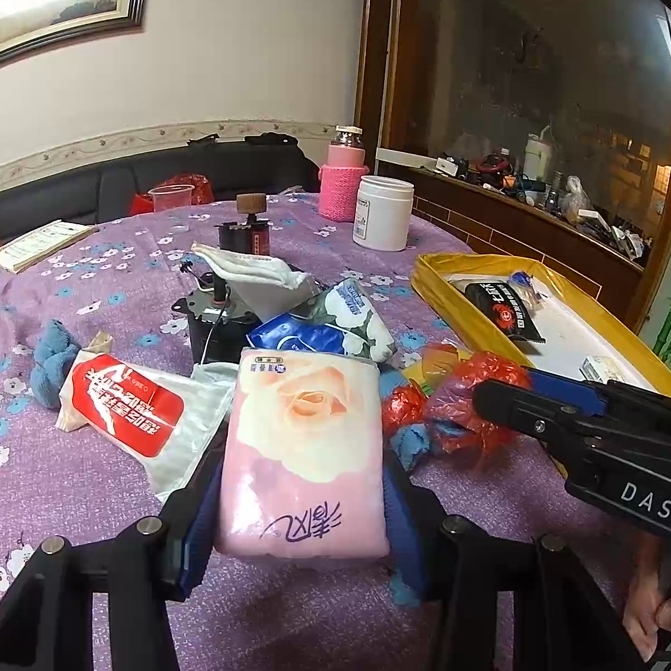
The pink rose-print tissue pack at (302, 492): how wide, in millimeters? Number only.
50
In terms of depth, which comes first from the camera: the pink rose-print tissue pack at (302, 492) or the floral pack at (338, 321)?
pink rose-print tissue pack
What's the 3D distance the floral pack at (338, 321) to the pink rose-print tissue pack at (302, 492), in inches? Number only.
4.6
